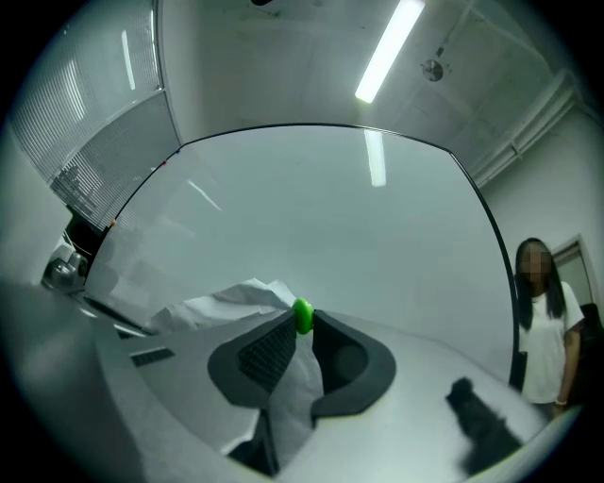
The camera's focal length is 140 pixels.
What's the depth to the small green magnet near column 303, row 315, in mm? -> Roughly 108 millimeters from the viewpoint.
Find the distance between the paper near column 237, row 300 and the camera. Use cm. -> The depth is 13.9 centimeters.
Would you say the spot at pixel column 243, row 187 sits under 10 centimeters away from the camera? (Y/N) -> N
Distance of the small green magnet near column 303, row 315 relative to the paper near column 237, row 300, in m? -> Just about 0.078 meters.
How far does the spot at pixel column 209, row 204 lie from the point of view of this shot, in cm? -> I'd estimate 23.7 centimeters.
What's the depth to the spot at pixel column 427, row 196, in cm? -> Depth: 20.1 centimeters.
